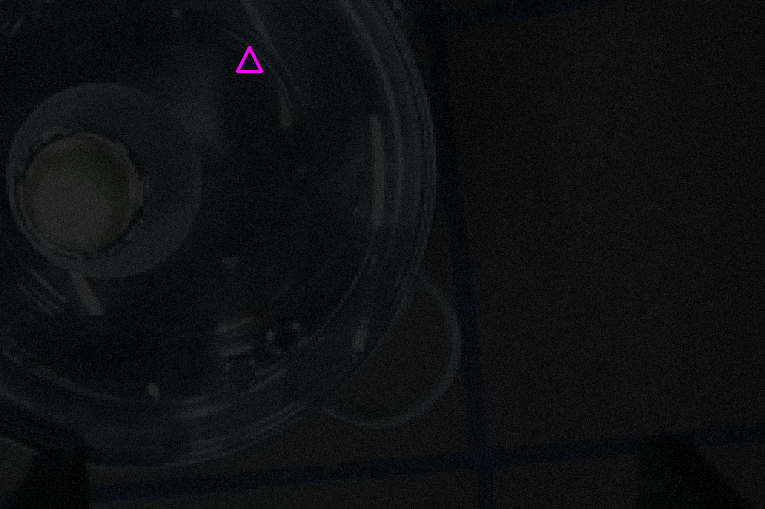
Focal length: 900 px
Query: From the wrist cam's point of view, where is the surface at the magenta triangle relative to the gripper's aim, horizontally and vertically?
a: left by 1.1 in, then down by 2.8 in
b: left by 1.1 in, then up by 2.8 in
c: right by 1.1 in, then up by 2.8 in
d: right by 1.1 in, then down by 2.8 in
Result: b
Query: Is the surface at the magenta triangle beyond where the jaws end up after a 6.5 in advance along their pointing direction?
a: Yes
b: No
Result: a
